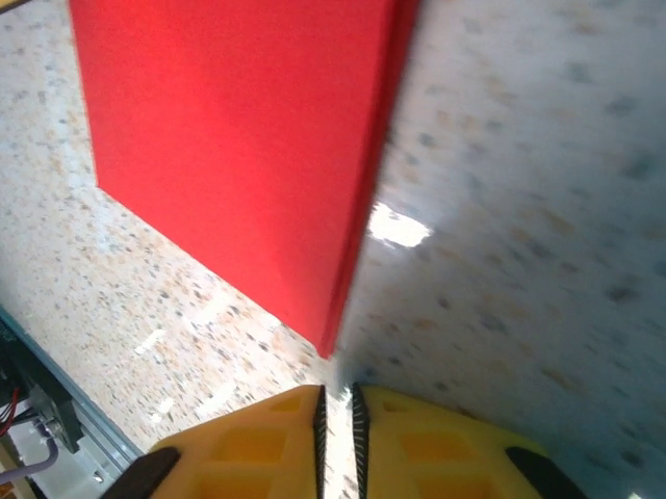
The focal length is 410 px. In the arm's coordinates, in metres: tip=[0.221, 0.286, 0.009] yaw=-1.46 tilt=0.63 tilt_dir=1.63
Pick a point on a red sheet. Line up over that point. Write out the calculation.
Red sheet: pixel (239, 113)
Spot straight below the gripper: (348, 396)
Gap right in the picture ≈ -0.023 m
Gap up in the picture ≈ 0.062 m
Picture right, in the arm's axes = (cos(yaw), sin(yaw)) = (cos(-1.46), sin(-1.46)) = (0.111, -0.994)
Picture up, in the arm's axes = (-sin(yaw), cos(yaw)) = (0.994, 0.111)
Move = gap right × picture right + gap up × picture up = -0.023 × (0.111, -0.994) + 0.062 × (0.994, 0.111) = (0.059, 0.030) m
New position = tip + move = (0.221, 0.286) + (0.059, 0.030) = (0.280, 0.316) m
Distance to move = √(0.059² + 0.030²) = 0.066 m
Lined up to begin with (within 0.02 m)? 0.066 ≥ 0.02, so no
